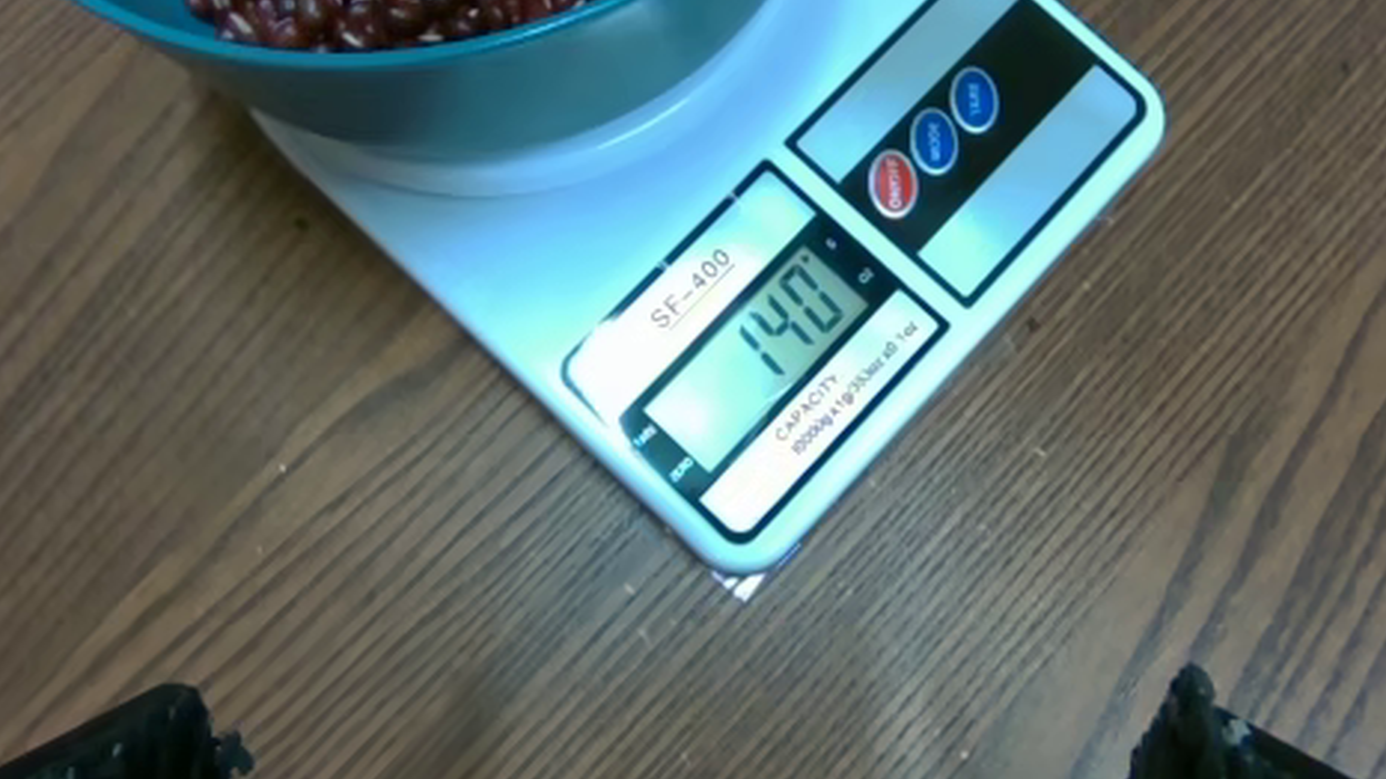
Input: Determine whether the bowl or the display at (765, 343) is closer to the camera.
Output: The bowl.
Input: i need the depth for the white scale
Answer in centimeters.
Output: 21.4 centimetres.
Input: The bowl at (489, 96) is how far from the display at (765, 343)? Answer in centimeters.
Output: 8.3 centimetres.
Input: Before the grasp: does the display at (765, 343) fit within a 3.2 centimetres grip aperture? Answer yes or no.
Output: Yes.
